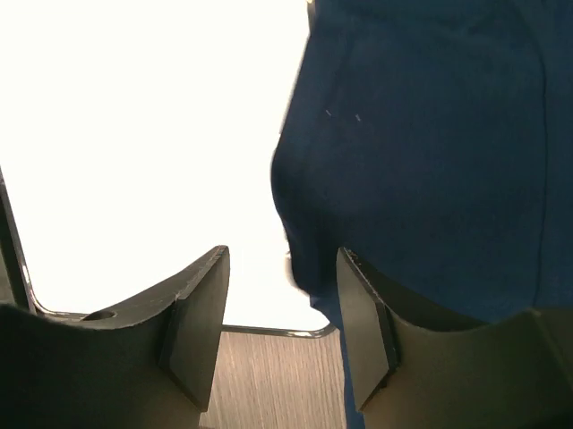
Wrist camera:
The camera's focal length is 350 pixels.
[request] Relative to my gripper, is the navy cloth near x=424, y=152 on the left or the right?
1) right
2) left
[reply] 1
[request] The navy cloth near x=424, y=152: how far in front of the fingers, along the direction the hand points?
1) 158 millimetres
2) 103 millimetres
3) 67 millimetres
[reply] 3
